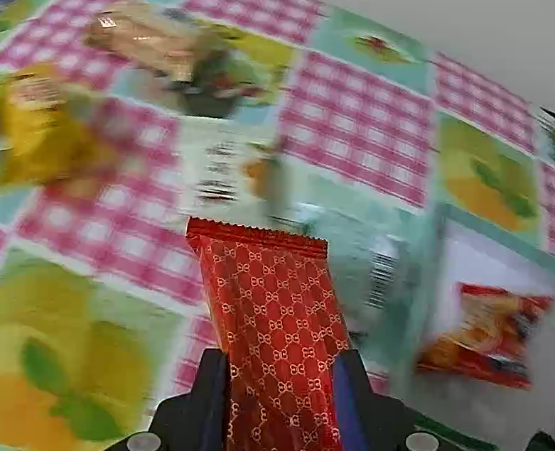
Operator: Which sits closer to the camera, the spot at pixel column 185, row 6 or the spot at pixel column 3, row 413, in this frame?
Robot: spot at pixel column 3, row 413
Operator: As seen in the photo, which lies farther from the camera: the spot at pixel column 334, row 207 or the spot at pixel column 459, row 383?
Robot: spot at pixel column 334, row 207
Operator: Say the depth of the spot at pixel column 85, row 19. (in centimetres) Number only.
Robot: 32.8
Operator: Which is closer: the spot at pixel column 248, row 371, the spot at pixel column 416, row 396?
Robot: spot at pixel column 248, row 371
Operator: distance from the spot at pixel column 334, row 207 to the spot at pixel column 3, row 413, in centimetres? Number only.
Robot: 23.4
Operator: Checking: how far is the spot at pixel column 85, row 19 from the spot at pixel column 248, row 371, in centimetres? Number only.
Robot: 34.5
